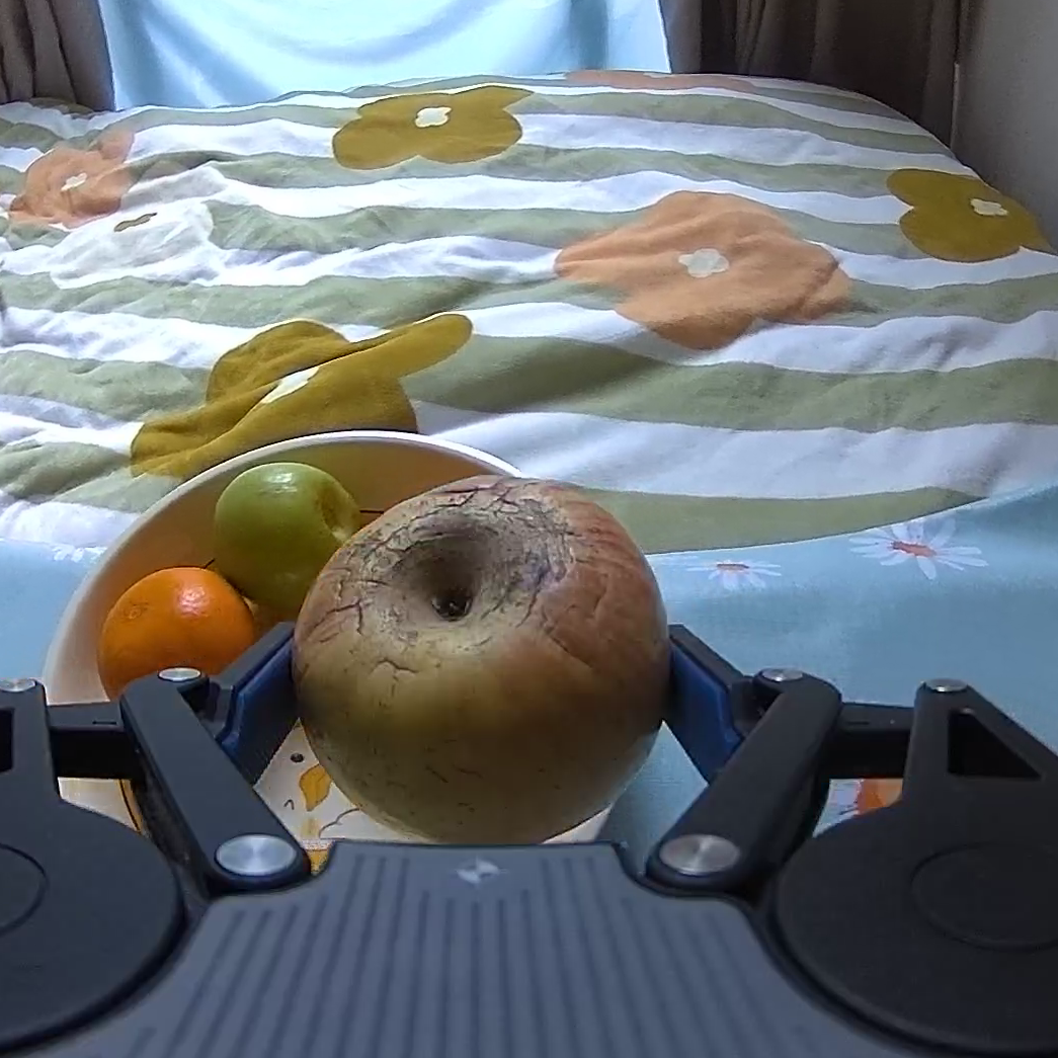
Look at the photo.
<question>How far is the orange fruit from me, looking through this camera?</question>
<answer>Looking through the camera, the orange fruit is about 223 mm away.</answer>
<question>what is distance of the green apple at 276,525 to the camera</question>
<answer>Measured from the camera, the green apple at 276,525 is 246 mm away.</answer>
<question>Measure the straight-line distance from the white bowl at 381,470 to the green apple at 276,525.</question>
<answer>The green apple at 276,525 lies at a distance from the white bowl at 381,470 of about 56 mm.</answer>
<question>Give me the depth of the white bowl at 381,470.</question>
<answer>The distance from the camera to the white bowl at 381,470 is 289 mm.</answer>
